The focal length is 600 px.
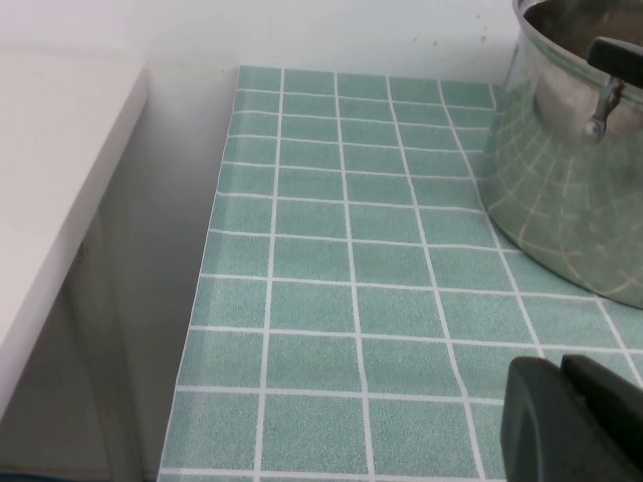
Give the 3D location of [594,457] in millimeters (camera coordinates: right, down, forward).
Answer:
(35, 26, 77)

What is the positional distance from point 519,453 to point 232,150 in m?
0.394

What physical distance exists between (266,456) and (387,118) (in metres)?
0.342

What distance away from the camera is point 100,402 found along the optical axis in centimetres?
77.3

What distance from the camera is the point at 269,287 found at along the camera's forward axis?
0.353 meters

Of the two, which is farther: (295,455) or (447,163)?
(447,163)

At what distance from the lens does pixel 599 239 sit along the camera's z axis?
0.348 meters

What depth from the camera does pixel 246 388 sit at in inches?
11.67

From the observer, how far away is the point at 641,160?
1.018ft

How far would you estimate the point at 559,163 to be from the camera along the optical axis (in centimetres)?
35.0

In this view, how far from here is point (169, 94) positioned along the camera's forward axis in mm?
599

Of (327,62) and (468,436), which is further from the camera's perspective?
(327,62)

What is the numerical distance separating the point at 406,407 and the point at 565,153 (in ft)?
0.556

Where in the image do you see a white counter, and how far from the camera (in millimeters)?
(50, 192), 406 millimeters

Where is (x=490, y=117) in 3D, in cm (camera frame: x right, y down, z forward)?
(15.5, -11.8, 54.6)

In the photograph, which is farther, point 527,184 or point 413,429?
point 527,184

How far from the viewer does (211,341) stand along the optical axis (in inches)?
12.49

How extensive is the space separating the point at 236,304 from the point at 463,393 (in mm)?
130
